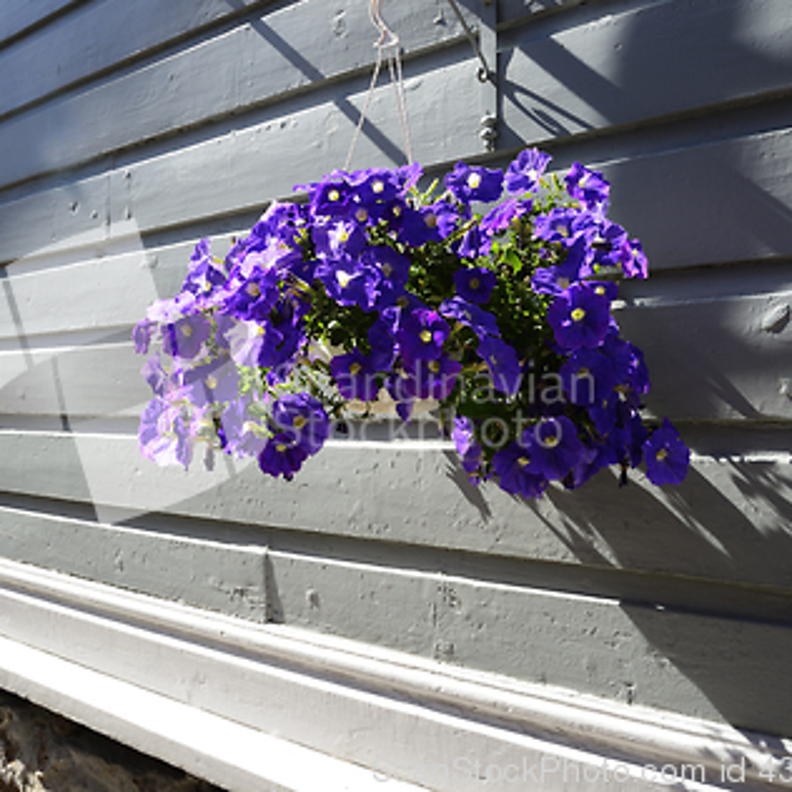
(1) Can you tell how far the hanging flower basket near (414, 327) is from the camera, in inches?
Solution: 36.3
